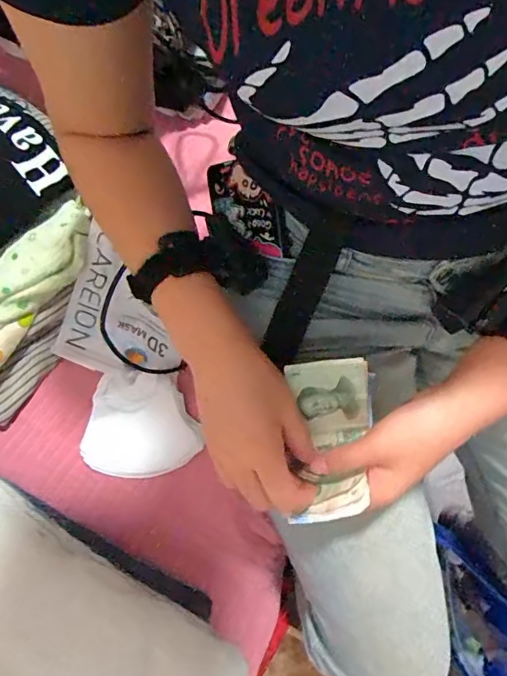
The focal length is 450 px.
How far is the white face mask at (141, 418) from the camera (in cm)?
47.9
